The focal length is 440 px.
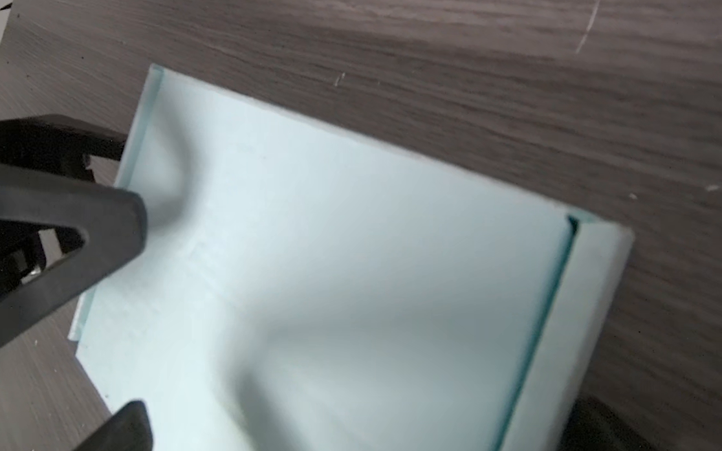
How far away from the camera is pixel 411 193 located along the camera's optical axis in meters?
0.086

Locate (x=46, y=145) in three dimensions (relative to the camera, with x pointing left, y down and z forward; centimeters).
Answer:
(13.2, -3.2, 18.1)

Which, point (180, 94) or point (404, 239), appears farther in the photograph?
point (180, 94)

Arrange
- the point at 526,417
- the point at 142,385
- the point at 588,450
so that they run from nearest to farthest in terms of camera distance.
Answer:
the point at 526,417 < the point at 588,450 < the point at 142,385

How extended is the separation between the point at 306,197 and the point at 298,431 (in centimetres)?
4.7

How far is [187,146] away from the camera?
0.433ft

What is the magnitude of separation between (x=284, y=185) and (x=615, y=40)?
88 mm

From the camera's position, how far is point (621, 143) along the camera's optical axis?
3.96 inches

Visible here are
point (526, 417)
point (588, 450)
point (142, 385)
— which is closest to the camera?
point (526, 417)

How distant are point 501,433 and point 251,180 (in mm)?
77

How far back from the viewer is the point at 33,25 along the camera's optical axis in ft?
1.210

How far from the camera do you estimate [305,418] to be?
0.098 m

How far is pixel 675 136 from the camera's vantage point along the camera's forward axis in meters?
0.095

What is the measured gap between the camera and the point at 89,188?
115mm

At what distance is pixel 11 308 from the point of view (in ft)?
0.375

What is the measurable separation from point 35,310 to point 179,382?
0.041 metres

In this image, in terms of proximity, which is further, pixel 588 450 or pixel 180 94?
pixel 180 94

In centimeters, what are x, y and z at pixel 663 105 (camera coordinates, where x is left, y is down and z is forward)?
(-6.9, -2.6, 9.6)

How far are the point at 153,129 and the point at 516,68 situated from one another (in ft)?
0.386

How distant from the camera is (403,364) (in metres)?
0.085

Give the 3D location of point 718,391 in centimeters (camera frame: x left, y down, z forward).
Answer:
(-7.0, 3.0, 8.9)

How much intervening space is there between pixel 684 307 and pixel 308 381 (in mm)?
80
